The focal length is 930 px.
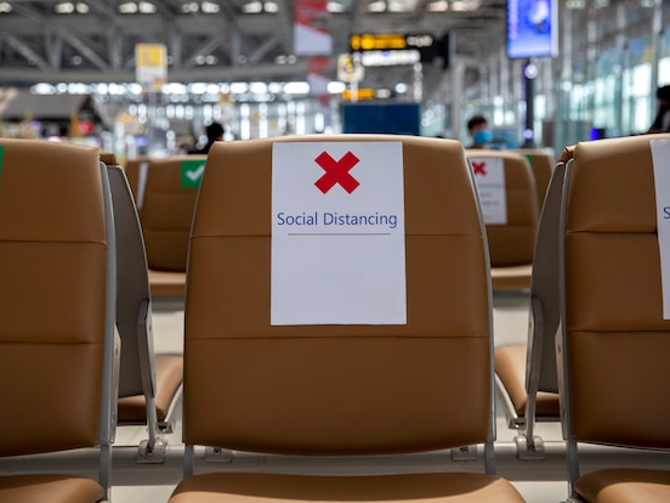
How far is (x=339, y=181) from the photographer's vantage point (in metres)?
1.66

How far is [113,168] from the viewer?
1.77 meters

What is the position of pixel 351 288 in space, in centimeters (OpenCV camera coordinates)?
(3, 6, 162)

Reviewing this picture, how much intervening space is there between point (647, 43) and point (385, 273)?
11.6 m

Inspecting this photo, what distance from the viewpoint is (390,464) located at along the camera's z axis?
2.13 meters

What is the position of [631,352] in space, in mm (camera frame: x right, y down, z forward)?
(503, 172, 1579)

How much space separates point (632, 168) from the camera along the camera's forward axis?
5.34ft

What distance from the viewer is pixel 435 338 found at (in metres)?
1.60

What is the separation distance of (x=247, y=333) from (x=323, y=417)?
7.7 inches

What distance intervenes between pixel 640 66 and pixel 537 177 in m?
9.19

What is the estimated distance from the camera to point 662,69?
11.5 m

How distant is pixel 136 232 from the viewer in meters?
1.88

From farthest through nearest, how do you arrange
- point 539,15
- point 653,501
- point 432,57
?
point 432,57 → point 539,15 → point 653,501

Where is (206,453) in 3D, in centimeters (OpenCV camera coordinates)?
(-26, 41, 189)

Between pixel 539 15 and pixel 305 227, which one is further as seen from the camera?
pixel 539 15

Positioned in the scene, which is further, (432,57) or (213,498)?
(432,57)

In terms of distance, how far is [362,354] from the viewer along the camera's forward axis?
1601 millimetres

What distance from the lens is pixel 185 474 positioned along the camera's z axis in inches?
63.6

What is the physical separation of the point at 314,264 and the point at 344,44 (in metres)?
28.4

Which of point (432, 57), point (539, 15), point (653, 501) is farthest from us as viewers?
point (432, 57)

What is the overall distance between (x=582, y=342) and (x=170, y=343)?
2.57 metres

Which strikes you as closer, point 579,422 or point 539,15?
point 579,422

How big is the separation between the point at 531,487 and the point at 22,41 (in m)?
31.7
